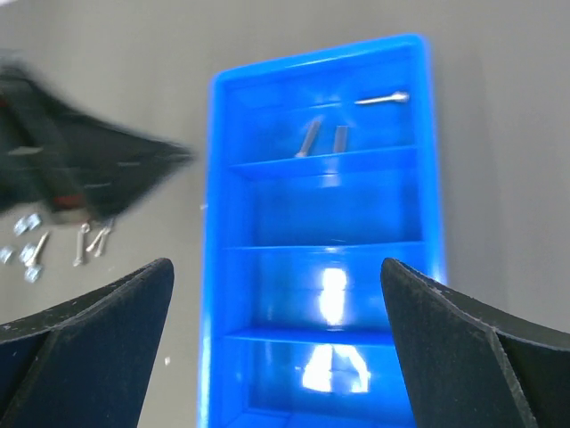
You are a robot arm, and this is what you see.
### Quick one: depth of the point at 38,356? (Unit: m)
Looks like 0.066 meters.

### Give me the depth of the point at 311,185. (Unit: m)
Its depth is about 0.379 meters.

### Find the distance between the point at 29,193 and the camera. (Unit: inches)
It's about 7.7 inches away.

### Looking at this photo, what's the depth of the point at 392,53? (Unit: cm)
Around 30.1 centimeters.

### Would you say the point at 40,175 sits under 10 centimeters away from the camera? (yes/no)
No.

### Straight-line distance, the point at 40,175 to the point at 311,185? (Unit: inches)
They're about 9.8 inches apart.

